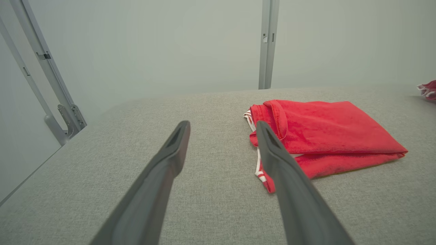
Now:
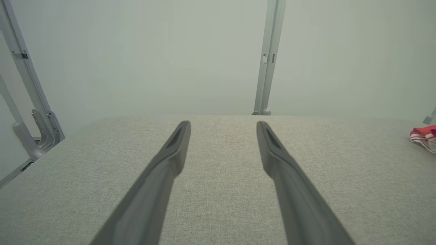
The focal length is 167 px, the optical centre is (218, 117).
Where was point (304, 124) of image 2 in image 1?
[301, 90]
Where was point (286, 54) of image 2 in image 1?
[285, 31]
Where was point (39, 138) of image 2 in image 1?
[66, 130]
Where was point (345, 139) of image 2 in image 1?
[337, 98]
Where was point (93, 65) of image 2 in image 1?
[108, 58]
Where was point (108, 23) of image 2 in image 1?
[118, 18]
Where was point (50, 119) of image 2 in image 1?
[74, 113]
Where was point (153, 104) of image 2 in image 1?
[164, 91]
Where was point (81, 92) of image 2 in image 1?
[100, 85]
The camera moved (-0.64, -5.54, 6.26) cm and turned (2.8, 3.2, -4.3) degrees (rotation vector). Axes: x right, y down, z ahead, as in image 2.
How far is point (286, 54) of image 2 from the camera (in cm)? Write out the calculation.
Same point in image 1: (285, 31)
Lens distortion: small
Without the rotation = (285, 31) rotated by (-2.8, -3.2, 4.3) degrees = (279, 47)
Disparity in x = 279 - 286 = -7 px, too small to triangulate
Depth by eye ~ 71.4 cm
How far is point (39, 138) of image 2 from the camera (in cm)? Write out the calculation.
Same point in image 1: (66, 130)
Lens distortion: too large to triangulate
Depth by eye ~ 83.8 cm
